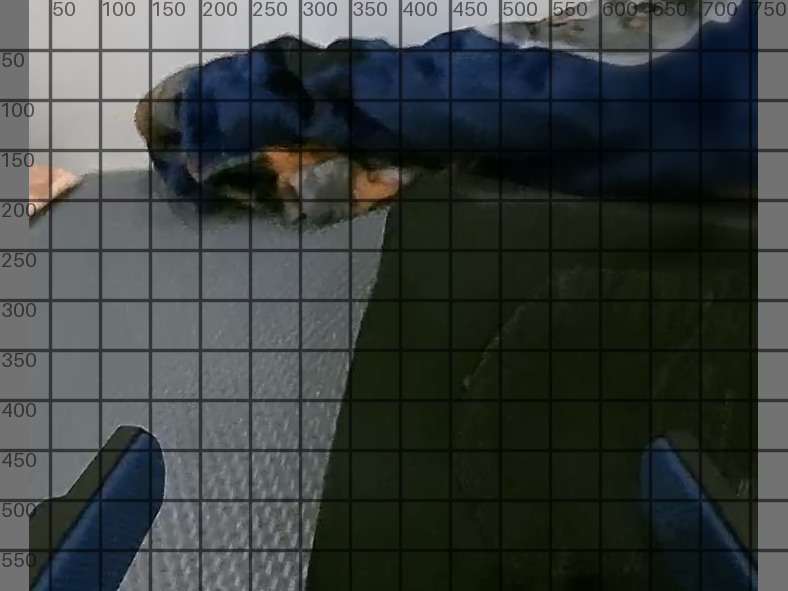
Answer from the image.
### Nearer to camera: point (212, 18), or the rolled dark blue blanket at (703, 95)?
rolled dark blue blanket at (703, 95)

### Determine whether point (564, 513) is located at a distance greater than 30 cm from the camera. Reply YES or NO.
NO

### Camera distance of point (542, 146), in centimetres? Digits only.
30.0

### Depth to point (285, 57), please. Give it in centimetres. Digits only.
32.5

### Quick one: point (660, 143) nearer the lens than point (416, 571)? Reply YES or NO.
NO

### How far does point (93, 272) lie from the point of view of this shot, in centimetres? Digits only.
30.8

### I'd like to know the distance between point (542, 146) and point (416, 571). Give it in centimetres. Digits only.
22.1

